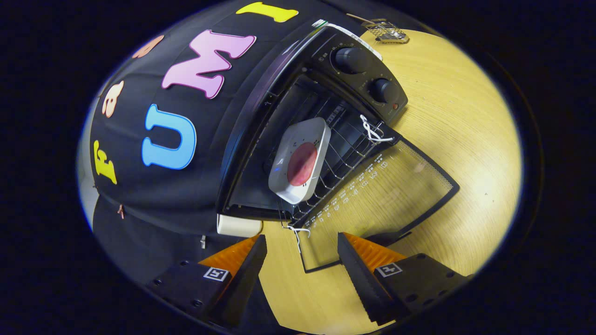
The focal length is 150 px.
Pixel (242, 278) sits 6.6 cm from the camera.
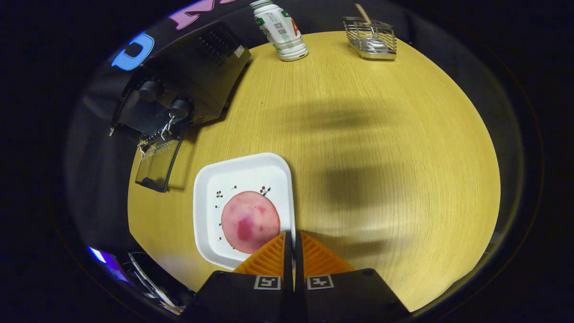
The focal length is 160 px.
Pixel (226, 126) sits 25.5 cm from the camera.
